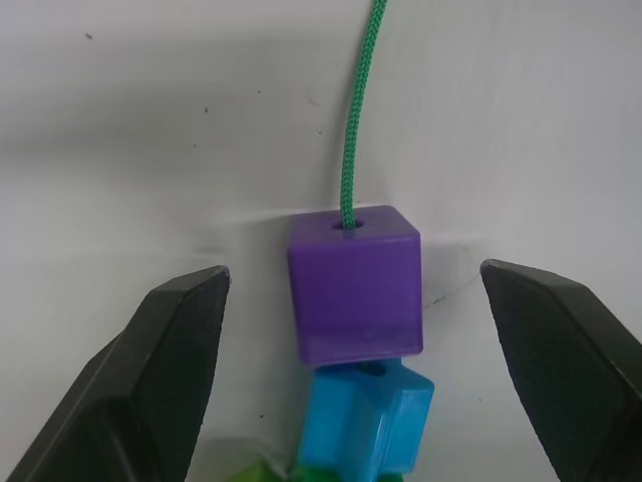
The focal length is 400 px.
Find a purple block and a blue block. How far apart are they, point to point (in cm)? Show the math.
Purple block: pixel (355, 280), depth ≈ 8.7 cm
Blue block: pixel (368, 407), depth ≈ 9.3 cm
Gap across the image ≈ 3.1 cm
Depth gap = 9.3 - 8.7 = 0.6 cm
Straight-line distance = √(gap across the image² + depth gap²) = √(3.1² + 0.6²) = 3.2 cm
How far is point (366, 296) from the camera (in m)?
0.088
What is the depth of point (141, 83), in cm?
9.9
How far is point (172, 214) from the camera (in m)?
0.108
